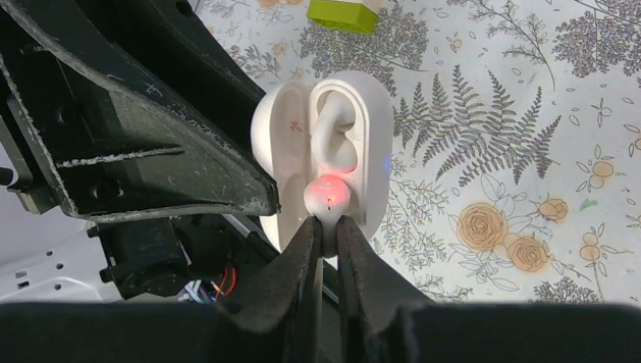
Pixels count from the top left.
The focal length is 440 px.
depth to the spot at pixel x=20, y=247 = 70.8 centimeters
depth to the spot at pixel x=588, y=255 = 31.2 centimeters
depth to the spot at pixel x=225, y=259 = 51.6 centimeters
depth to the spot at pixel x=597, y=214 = 31.0 centimeters
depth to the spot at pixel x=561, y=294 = 32.2 centimeters
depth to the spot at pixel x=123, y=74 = 13.8 centimeters
